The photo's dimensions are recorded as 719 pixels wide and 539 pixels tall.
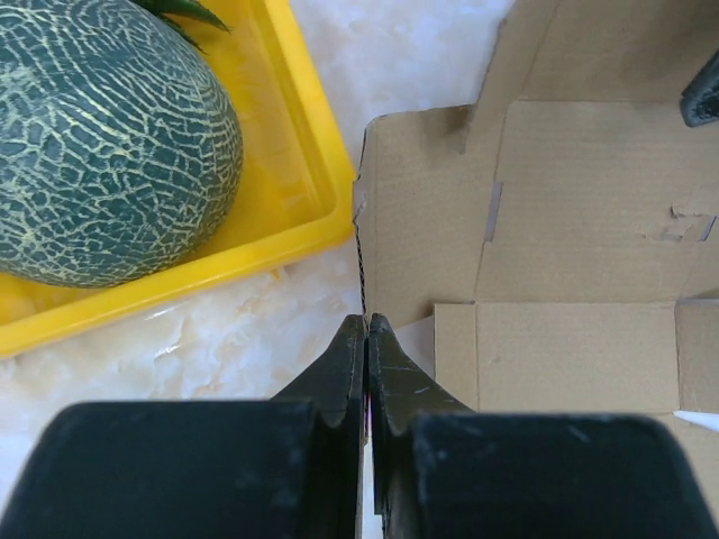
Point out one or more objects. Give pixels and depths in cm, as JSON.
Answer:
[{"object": "box", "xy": [562, 225], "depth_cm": 19.9}]

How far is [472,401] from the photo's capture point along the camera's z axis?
221mm

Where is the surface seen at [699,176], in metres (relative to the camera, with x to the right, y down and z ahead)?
(0.141, -0.040, 0.184)

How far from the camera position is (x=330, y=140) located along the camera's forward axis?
7.45 inches

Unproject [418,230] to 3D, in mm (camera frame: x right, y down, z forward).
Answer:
(22, -16, 182)

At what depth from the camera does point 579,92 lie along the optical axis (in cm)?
16.4

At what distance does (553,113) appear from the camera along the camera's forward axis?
17.0 centimetres

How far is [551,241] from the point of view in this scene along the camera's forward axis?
0.204 m

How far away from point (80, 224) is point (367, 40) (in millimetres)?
205

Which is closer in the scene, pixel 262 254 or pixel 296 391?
pixel 296 391

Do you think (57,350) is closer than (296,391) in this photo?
No

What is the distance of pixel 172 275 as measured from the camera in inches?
6.91

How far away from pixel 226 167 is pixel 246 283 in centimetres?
7.8

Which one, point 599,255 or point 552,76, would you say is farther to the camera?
point 599,255

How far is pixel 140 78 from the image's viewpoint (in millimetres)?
145

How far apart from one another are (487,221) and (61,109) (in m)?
0.161

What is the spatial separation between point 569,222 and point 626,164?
3.3cm

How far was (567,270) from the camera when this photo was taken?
214 mm
